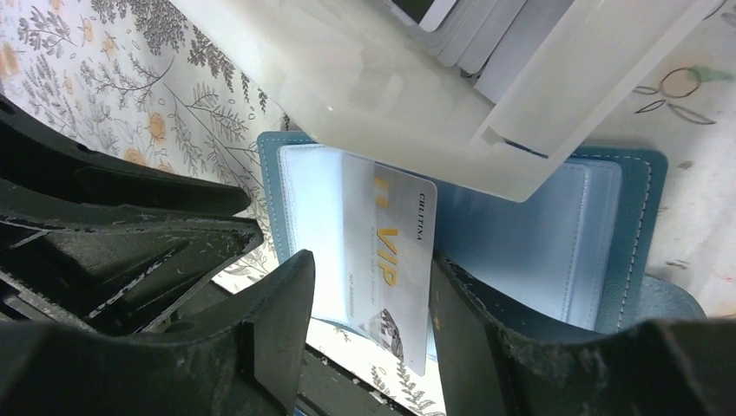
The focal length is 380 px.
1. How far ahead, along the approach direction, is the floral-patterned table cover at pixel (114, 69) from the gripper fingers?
6.5 inches
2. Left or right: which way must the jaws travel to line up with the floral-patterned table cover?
left
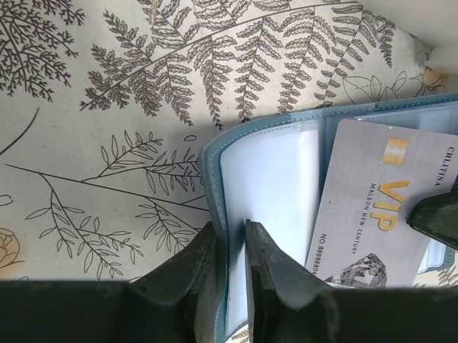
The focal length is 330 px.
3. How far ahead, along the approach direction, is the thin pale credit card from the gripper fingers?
0.9 inches
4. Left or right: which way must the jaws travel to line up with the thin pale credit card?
right
